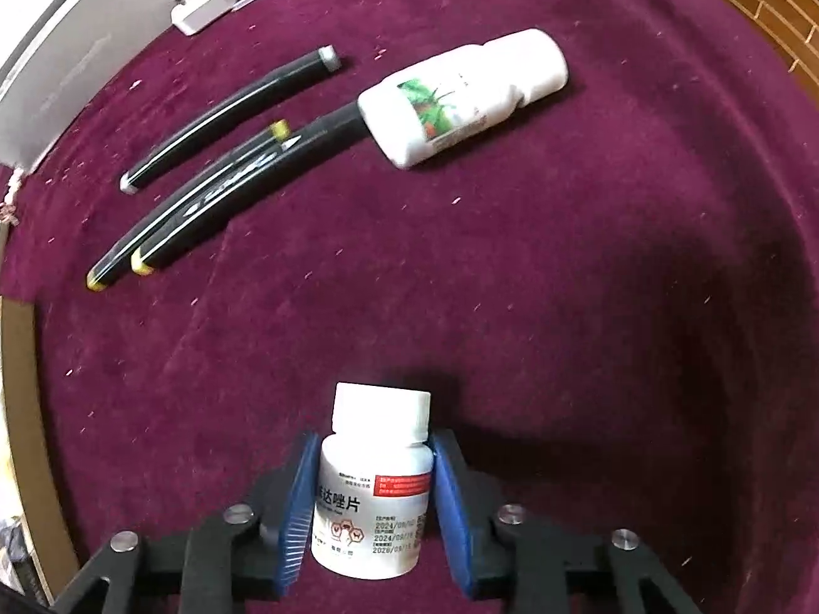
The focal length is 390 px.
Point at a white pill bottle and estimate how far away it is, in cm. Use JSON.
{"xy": [373, 499], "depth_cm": 9.7}
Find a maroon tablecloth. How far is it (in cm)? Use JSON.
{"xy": [611, 311], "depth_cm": 11.2}
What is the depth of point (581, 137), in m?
0.119
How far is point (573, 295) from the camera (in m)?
0.117
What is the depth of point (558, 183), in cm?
12.1
